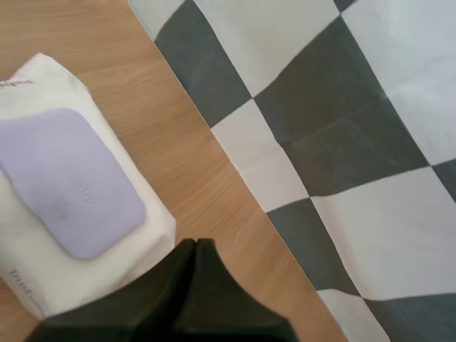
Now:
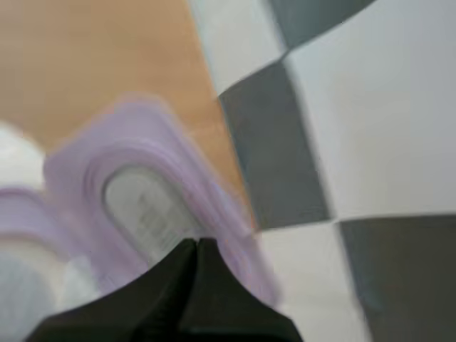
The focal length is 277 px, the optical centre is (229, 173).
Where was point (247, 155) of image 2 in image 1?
[186, 79]
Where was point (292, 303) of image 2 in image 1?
[244, 168]
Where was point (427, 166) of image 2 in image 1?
[279, 41]
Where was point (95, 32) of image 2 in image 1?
[56, 12]
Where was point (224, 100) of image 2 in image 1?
[159, 45]
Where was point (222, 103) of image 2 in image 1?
[158, 48]
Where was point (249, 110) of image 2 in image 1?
[177, 46]
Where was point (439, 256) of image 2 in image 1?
[299, 90]
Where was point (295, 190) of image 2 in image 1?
[222, 90]
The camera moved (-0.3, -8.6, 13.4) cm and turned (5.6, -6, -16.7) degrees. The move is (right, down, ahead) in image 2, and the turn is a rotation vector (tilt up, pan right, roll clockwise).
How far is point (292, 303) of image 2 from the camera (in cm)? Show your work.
In image 1: (244, 168)
Lens distortion: small
Corrected for the turn = (244, 168) rotated by (-5.6, 6, 16.7) degrees = (270, 204)
Shift in y = 204 − 303 = -99 px
Pixels from centre = 204 − 173 = 31 px
Depth = (focal length × move down − pixels from centre × move ahead) / shift = (277 × (-8.6) − 31 × 13.4) / (-99) = (-2382.2 − 415.4) / (-99) = -2797.6 / (-99) = 28.3 cm
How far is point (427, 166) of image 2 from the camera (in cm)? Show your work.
In image 1: (279, 41)
Lens distortion: small
Corrected for the turn = (279, 41) rotated by (-5.6, 6, 16.7) degrees = (339, 93)
Shift in x = 339 − 427 = -88 px
Pixels from centre = 339 − 229 = 110 px
Depth = (focal length × move right − pixels from centre × move ahead) / shift = (277 × (-0.3) − 110 × 13.4) / (-88) = (-83.1 − 1474) / (-88) = -1557.1 / (-88) = 17.7 cm
